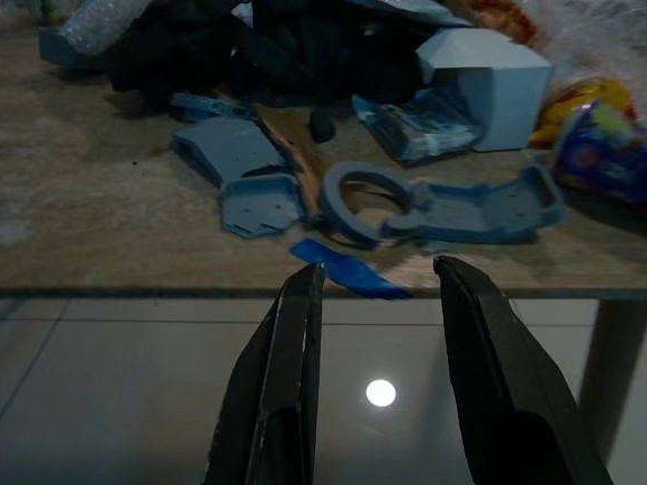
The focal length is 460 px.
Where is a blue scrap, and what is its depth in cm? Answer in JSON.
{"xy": [341, 267], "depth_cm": 23.0}
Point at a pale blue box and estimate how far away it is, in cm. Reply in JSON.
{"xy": [483, 84], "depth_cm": 31.5}
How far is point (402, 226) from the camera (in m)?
0.246
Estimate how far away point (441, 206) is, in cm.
27.2
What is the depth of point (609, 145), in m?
0.277
